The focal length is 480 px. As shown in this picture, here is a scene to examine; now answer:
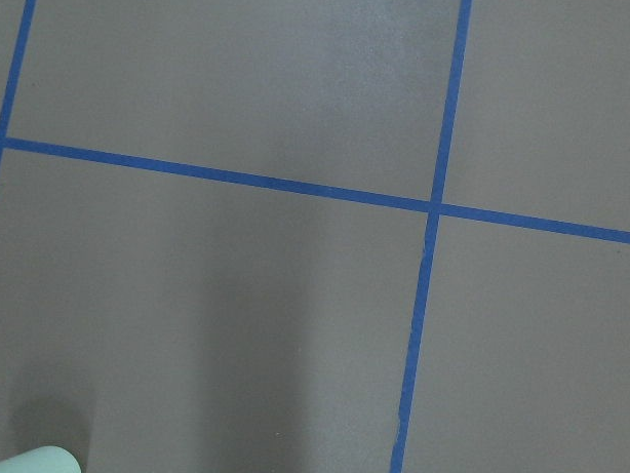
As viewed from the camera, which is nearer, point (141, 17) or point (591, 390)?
point (591, 390)

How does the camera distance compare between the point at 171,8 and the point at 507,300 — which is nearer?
the point at 507,300

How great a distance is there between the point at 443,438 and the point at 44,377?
0.355 m

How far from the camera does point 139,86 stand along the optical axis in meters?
0.437

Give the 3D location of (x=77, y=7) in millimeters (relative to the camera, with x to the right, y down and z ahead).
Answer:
(-223, -215, 445)

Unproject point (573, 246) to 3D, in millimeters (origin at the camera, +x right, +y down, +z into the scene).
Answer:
(224, 9, 412)

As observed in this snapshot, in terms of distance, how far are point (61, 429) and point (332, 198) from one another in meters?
0.316

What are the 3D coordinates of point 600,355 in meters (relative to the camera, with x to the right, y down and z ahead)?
(0.244, 0.102, 0.406)

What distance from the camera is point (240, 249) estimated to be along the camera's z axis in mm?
424

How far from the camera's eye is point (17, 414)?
42.3cm

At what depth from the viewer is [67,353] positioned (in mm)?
425

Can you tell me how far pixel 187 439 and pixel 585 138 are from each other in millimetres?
438

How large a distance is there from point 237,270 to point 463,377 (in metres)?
0.217

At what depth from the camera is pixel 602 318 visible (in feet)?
1.336

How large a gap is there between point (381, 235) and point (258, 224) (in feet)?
0.360

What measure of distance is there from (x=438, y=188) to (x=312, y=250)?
125 millimetres

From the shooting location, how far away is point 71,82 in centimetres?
44.0

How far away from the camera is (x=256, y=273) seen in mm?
422

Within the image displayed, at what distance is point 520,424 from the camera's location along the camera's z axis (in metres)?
0.405

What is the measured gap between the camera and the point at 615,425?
1.318ft
